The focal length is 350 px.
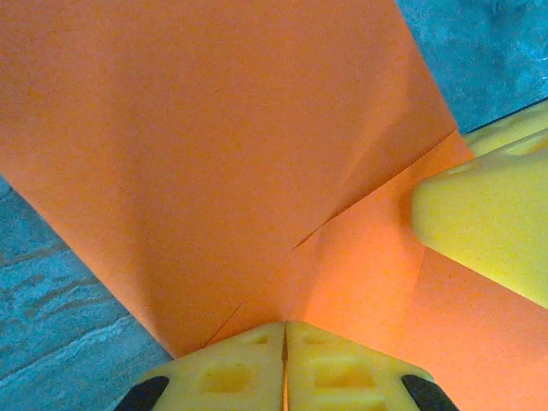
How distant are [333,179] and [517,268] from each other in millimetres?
47

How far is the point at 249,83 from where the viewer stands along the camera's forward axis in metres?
0.08

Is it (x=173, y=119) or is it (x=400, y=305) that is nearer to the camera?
(x=173, y=119)

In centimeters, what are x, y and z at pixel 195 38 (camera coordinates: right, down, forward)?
(-1.6, -3.4, 7.2)

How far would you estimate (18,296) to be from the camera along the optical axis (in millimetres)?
61

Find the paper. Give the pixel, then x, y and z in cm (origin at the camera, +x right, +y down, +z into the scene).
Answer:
(212, 146), at (-1.3, -1.3, 7.6)

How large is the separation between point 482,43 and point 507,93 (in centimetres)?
2.8

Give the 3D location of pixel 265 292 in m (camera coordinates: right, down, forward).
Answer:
(-0.002, 0.022, 0.088)

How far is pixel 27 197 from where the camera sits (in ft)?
0.20

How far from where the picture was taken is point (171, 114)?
2.79 inches

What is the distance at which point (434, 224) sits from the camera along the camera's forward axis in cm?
8.7

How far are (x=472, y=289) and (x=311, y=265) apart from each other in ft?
0.26

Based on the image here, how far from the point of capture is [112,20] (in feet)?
0.21

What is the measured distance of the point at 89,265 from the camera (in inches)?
2.63

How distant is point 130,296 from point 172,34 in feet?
0.17

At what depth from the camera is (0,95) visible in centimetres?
5.7

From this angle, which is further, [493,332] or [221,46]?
[493,332]

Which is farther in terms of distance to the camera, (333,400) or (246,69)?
(246,69)
